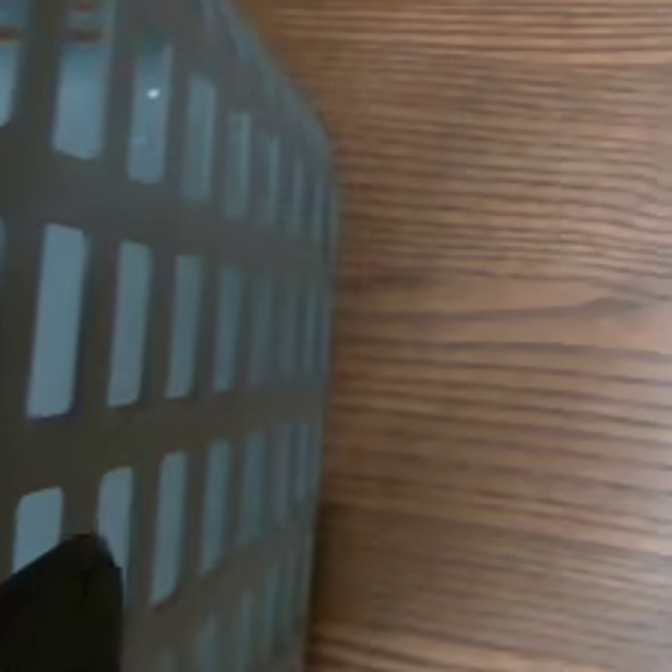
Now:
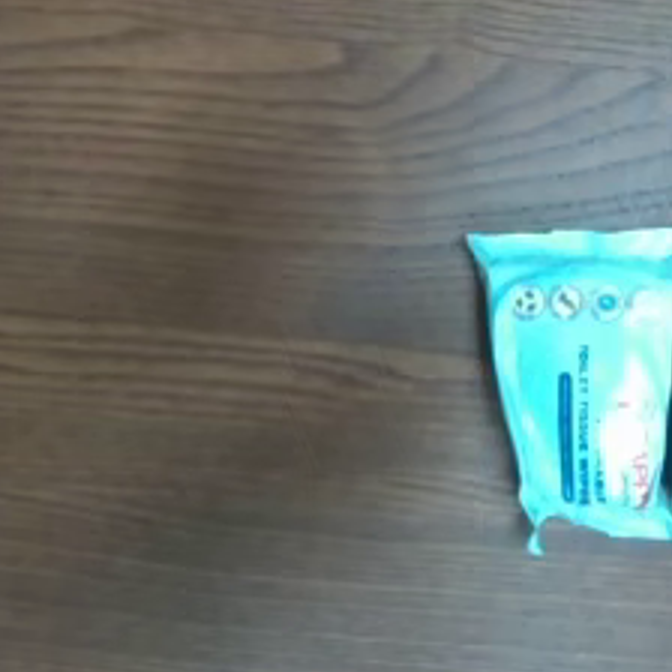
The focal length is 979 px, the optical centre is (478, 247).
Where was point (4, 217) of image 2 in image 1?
[437, 519]
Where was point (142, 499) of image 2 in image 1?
out of view
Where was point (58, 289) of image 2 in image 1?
[496, 613]
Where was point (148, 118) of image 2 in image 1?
[612, 410]
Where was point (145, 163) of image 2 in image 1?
[607, 465]
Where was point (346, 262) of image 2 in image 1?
out of view
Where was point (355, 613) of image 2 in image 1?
out of view
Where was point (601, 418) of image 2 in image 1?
out of view
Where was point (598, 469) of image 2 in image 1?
out of view
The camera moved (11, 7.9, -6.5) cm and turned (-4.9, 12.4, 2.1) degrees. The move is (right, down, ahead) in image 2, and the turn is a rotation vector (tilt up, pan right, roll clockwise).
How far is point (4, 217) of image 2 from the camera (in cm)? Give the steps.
Same point in image 1: (437, 519)
Lens distortion: small
Corrected for the turn = (437, 519) rotated by (4.9, -12.4, -2.1) degrees = (231, 443)
Shift in x = 231 - 4 = 227 px
Pixels from centre = 231 - 478 = -247 px
Depth = (focal length · move right - pixels from centre · move ahead) / shift = (979 · 11 - (-247) · (-6.5)) / 227 = (10769 - 1605.5) / 227 = 9163.5 / 227 = 40.4 cm
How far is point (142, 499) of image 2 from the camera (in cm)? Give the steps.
Same point in image 1: out of view, so can't triangulate
Estimated depth ≈ 39.6 cm
